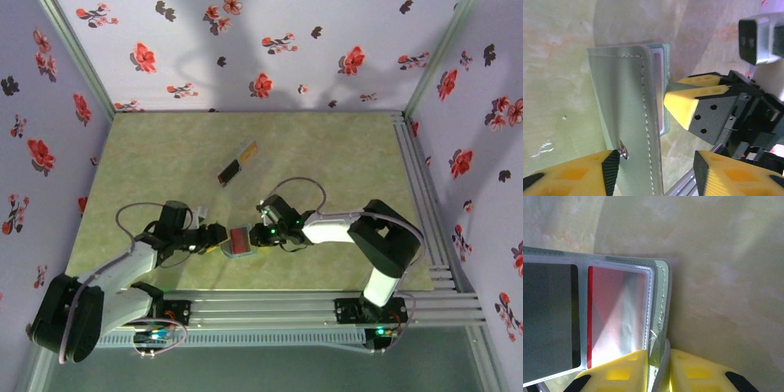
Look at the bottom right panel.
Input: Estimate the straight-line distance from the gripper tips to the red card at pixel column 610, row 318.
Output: 4.3 cm
